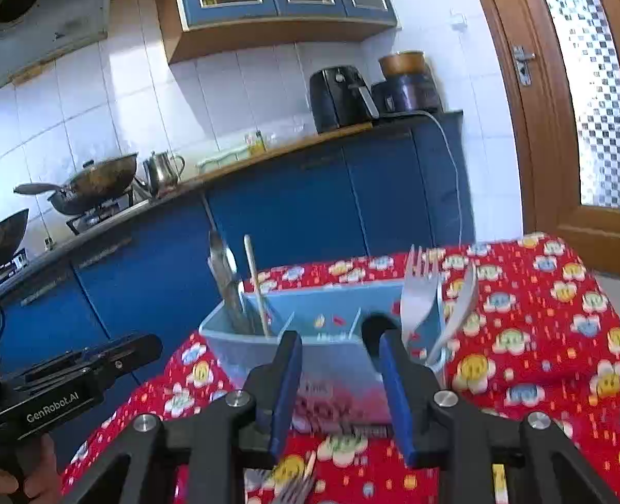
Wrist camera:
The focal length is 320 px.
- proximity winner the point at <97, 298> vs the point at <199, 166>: the point at <97, 298>
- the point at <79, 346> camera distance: 61.1 cm
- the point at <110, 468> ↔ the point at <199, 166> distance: 122.0 cm
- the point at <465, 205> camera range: 145.3 cm
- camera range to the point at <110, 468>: 5.0 cm
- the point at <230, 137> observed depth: 126.3 cm
